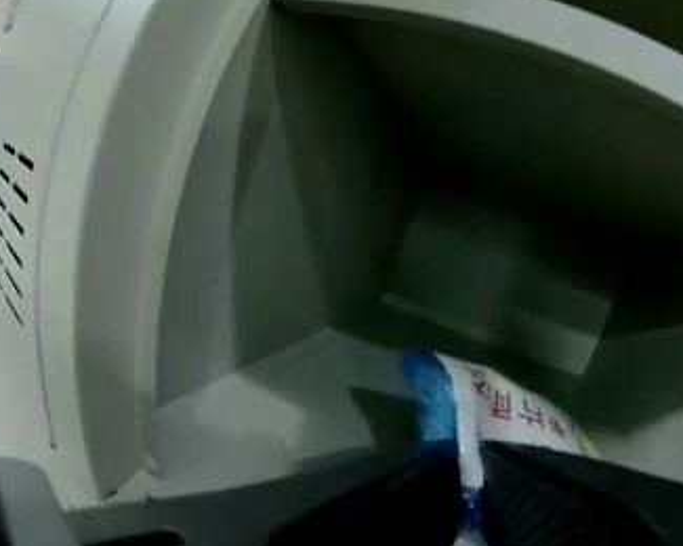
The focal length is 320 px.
Seen from the camera, which is farther off, point x=354, y=290 or point x=644, y=458?
Answer: Point x=354, y=290
Which sits in front relative to the camera, point x=394, y=259 or point x=368, y=217?
Answer: Point x=368, y=217
Is distance camera to point x=307, y=127 smaller than 10 cm?
Answer: No
Report the depth value at point x=333, y=234.
Answer: Approximately 27.8 cm
How far back from the lens is point x=511, y=349?
Answer: Approximately 39.2 cm
How long would a straight line from point x=354, y=290 to point x=368, y=217 be?
Answer: Approximately 8.6 cm
